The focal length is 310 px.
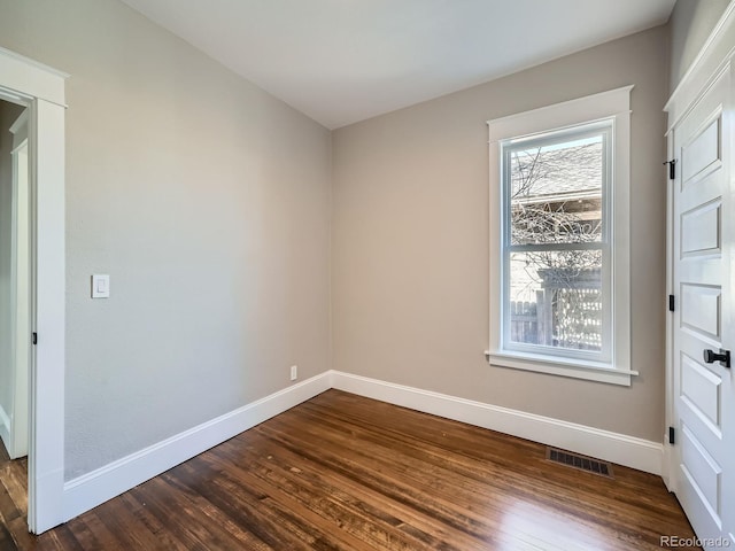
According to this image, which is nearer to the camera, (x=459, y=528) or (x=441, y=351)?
(x=459, y=528)

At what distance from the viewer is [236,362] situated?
2475 mm

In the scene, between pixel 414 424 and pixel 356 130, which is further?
pixel 356 130

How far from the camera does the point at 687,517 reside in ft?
5.24

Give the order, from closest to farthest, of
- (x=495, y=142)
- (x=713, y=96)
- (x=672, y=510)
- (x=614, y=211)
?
(x=713, y=96) < (x=672, y=510) < (x=614, y=211) < (x=495, y=142)

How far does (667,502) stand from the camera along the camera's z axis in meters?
1.72

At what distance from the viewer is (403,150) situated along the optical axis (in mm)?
2961

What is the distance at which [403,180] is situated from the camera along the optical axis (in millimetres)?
2965

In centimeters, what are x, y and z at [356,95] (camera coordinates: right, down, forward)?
(-10, -160, 278)

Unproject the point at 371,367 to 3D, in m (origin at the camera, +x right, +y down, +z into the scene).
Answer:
(0.04, 0.95, 3.21)

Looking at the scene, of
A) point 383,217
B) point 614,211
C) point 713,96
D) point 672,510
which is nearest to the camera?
point 713,96

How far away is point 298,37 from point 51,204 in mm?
1738

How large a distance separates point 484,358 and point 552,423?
2.08ft

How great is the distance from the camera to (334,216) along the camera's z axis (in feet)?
11.3

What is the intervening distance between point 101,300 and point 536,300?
2925 mm

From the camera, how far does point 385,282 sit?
3.11m

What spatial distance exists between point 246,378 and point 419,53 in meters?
2.81

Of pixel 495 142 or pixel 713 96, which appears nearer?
pixel 713 96

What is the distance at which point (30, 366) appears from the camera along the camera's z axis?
1536 millimetres

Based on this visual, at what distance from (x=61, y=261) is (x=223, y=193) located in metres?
1.07

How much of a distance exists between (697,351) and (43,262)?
10.6 feet

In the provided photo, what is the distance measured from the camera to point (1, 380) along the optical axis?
2455 mm

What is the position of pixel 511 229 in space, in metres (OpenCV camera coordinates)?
(1.19, -0.38, 2.56)
